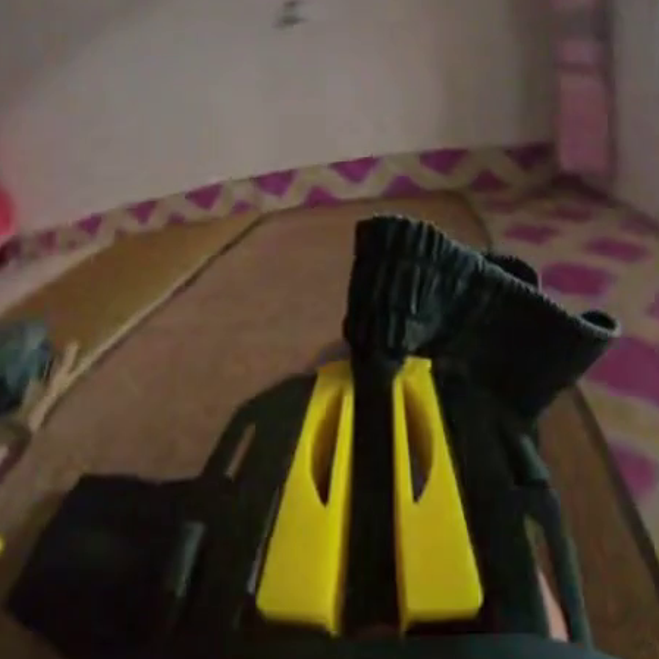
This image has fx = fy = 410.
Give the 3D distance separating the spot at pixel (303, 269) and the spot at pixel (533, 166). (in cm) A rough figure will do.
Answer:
Close to 145 centimeters.
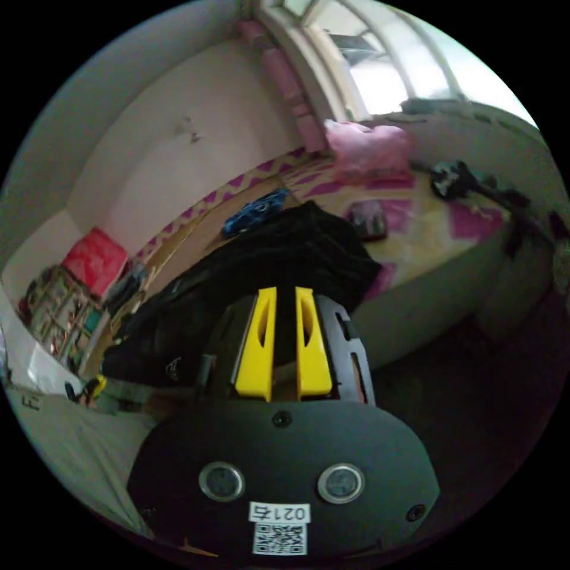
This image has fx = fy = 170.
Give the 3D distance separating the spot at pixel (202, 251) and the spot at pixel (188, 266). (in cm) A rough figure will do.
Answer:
Close to 12 centimeters.
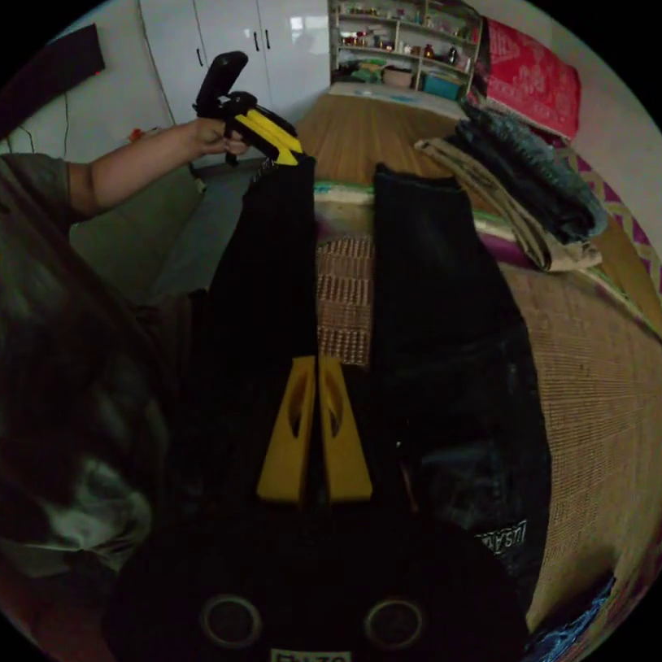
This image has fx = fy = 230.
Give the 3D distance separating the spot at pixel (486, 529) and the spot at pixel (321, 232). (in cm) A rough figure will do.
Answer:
Close to 45 centimeters.
